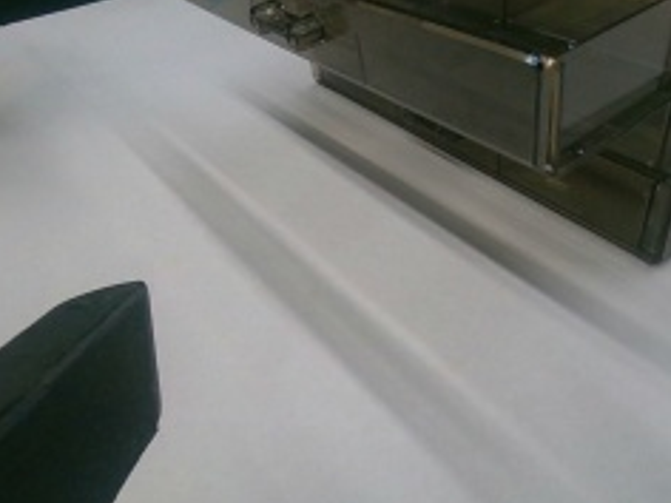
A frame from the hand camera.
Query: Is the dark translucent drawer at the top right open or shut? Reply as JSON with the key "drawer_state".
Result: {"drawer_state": "open"}
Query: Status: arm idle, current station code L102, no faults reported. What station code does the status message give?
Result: Station code L102
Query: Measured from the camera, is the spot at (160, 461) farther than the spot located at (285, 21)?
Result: No
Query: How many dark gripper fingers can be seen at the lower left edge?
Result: There is one dark gripper finger visible at the lower left.
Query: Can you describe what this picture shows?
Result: A dark gripper finger reaches over a white surface with blurry shadow-like streaks, near a smoky translucent plastic unit with a drawer pulled out.
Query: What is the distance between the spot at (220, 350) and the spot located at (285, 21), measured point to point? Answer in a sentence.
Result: They're about 11.7 centimetres apart.
